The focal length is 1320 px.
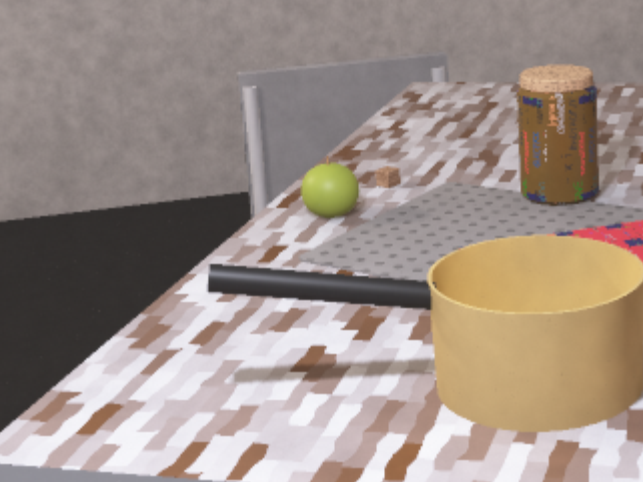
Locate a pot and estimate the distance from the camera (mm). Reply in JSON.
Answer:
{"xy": [507, 351], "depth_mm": 958}

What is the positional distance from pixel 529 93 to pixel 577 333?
0.536 metres

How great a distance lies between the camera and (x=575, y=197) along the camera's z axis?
1.447 meters

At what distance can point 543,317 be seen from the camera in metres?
0.941

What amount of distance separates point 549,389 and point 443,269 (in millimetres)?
151

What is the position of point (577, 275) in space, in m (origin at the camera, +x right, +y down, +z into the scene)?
(0.214, 0.029, 1.092)

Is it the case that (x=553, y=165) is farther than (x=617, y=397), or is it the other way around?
(x=553, y=165)

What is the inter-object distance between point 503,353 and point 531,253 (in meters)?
0.164

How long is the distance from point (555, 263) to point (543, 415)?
17.3cm

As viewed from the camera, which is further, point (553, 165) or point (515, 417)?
point (553, 165)

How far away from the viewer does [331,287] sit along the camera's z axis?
1007 mm

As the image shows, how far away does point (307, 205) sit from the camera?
4.846 ft

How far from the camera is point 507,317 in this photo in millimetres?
948

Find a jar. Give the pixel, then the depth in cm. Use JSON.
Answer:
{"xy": [557, 135], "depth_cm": 142.3}

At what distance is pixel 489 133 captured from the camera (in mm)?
1783

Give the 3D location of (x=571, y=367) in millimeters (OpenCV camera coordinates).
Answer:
(182, 93, 956)

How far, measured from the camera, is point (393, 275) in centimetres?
129.8

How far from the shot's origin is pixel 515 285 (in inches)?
43.67
